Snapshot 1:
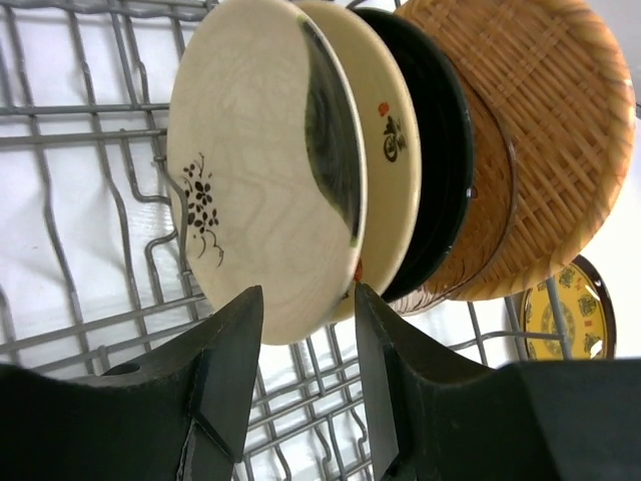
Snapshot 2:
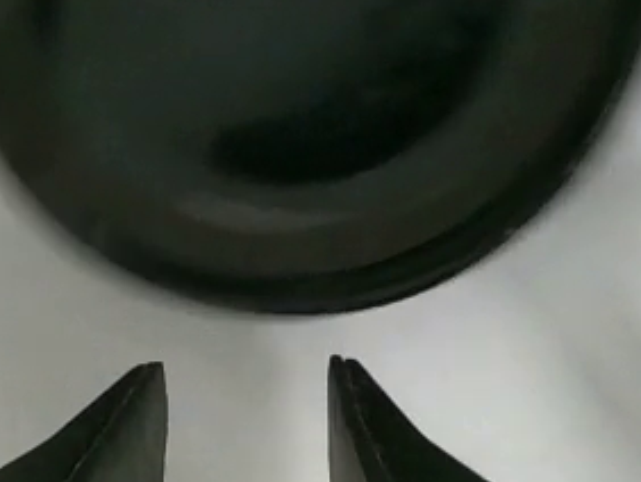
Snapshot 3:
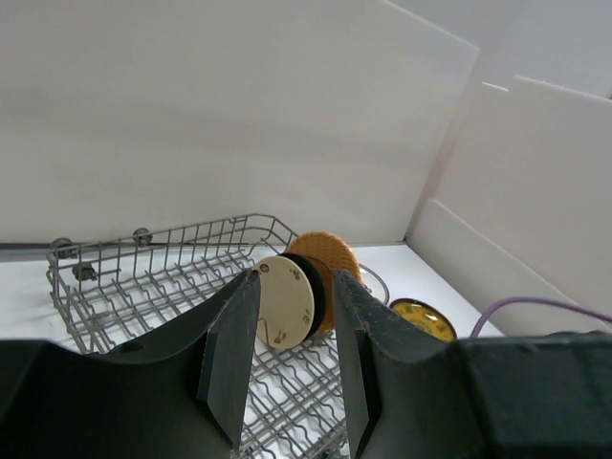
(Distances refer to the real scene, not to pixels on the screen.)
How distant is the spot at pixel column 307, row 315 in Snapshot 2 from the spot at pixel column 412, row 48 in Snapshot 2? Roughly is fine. 2 inches
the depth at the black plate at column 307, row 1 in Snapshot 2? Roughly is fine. 8 inches
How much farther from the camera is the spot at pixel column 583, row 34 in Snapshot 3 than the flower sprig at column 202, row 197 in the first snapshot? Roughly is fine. 31 inches
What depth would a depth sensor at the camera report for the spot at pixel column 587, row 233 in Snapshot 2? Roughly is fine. 7 inches
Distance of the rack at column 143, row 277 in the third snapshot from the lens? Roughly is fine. 26 inches
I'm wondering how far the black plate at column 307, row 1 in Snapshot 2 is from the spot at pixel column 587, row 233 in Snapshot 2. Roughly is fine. 3 inches
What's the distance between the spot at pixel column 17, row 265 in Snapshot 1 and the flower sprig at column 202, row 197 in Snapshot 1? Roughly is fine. 4 inches
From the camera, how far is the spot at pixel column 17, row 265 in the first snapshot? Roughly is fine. 8 inches
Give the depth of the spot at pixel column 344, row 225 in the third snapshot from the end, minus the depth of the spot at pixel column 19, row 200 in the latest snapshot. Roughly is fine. -18 inches
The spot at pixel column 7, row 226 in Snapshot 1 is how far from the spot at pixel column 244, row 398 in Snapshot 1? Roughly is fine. 7 inches
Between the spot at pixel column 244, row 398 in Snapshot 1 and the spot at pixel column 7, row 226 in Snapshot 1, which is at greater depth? the spot at pixel column 7, row 226 in Snapshot 1
